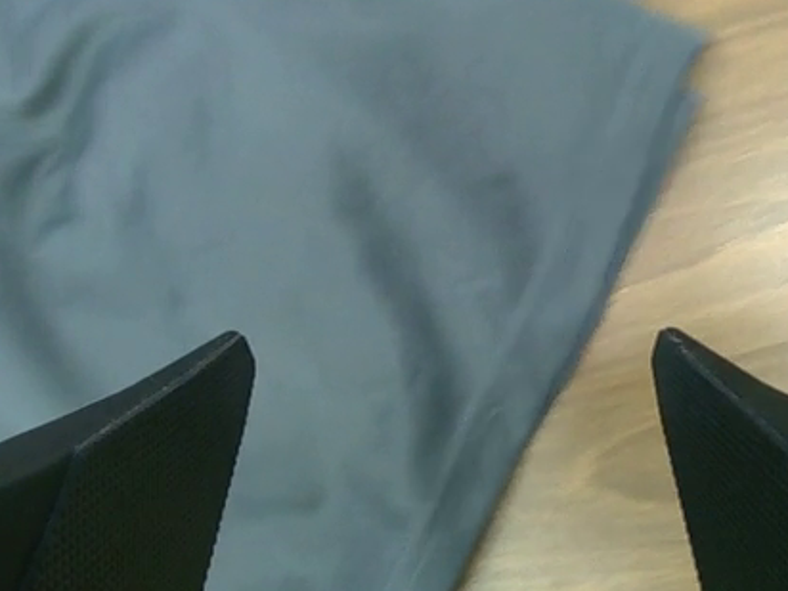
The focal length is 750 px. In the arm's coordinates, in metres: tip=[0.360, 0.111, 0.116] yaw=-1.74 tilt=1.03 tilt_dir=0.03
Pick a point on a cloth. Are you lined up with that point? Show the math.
Cloth: at (232, 88)
Where the gripper would land if lowered straight down: (556, 348)
Error right in the image ≈ -0.124 m
Error up in the image ≈ 0.101 m
Image right, in the arm's axes = (cos(yaw), sin(yaw)) = (cos(-1.74), sin(-1.74)) = (-0.168, -0.986)
Image up, in the arm's axes = (-sin(yaw), cos(yaw)) = (0.986, -0.168)
Move = error right × image right + error up × image up = -0.124 × (-0.168, -0.986) + 0.101 × (0.986, -0.168) = (0.120, 0.105) m
Goal = tip + move = (0.360, 0.111) + (0.120, 0.105) = (0.480, 0.216) m
Length of the move = √(0.120² + 0.105²) = 0.159 m
Lined up (within 0.02 m)? 0.159 ≥ 0.02, so no
